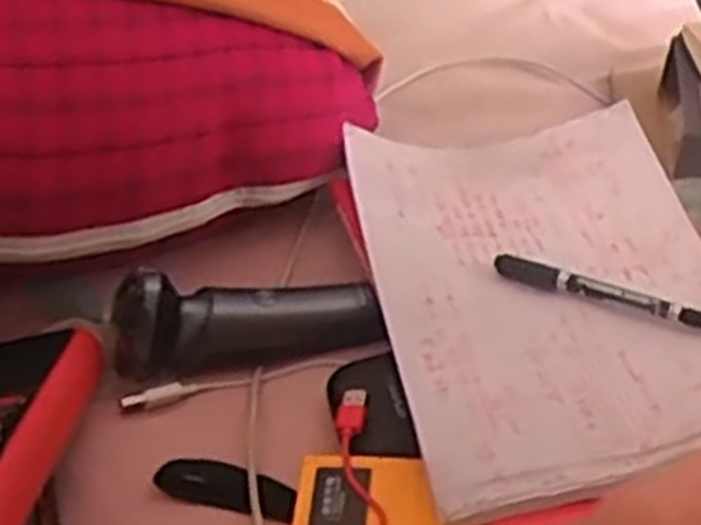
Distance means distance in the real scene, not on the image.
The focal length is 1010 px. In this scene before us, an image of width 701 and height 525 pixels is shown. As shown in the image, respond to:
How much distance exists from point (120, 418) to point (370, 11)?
433 millimetres

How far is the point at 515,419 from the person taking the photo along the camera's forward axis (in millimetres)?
515

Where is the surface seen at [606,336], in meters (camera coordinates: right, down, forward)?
(0.144, 0.041, 0.561)

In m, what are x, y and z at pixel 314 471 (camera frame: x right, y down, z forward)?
(-0.018, 0.106, 0.525)

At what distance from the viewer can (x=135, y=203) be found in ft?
1.95

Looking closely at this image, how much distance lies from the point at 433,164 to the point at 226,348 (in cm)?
19.0

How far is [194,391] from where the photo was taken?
597 millimetres

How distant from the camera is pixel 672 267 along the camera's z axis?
1.973 feet

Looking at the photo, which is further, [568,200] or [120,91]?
[568,200]

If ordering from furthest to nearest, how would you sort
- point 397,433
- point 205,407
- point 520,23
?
point 520,23
point 205,407
point 397,433

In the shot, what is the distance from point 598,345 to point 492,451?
101 millimetres

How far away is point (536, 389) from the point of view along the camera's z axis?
534 mm

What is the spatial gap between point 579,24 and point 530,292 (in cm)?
35.3

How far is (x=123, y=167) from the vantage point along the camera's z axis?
577 millimetres

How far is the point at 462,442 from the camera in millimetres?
501

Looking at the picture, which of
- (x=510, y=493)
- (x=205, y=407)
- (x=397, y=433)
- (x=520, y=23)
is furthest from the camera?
(x=520, y=23)

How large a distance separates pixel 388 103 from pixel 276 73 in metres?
0.17

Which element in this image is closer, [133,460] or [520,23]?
[133,460]

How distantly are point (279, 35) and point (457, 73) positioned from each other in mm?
206

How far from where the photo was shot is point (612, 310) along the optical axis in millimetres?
573

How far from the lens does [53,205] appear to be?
1.855 ft

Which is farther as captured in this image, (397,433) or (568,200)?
(568,200)

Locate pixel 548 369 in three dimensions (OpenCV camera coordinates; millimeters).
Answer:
(107, 58, 543)
